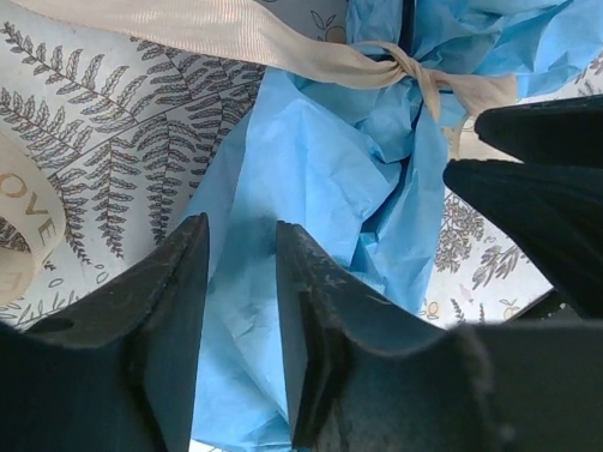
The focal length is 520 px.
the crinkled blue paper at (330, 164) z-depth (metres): 0.169
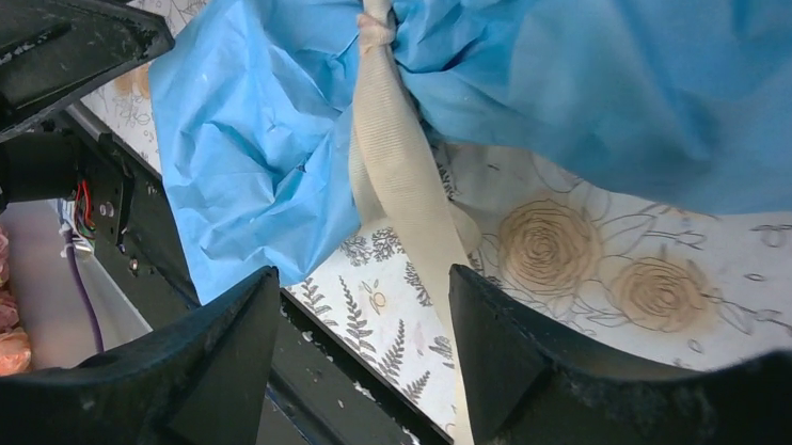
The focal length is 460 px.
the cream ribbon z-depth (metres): 0.161
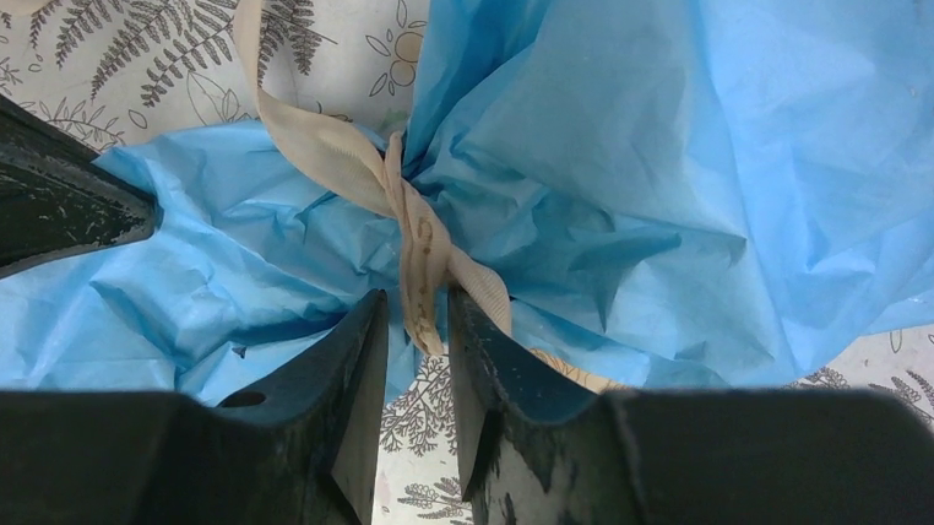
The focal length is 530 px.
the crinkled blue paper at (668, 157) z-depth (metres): 0.110
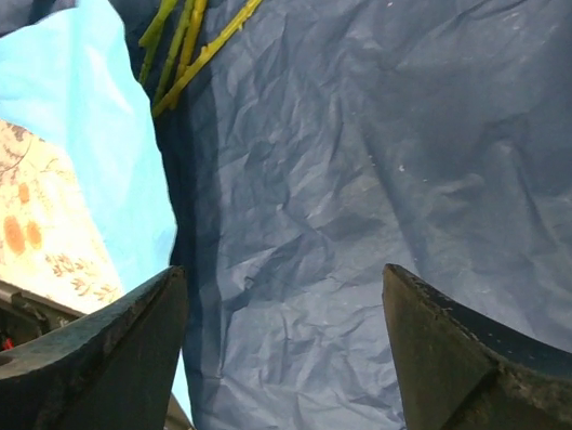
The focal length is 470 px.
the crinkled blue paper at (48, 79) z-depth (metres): 0.308
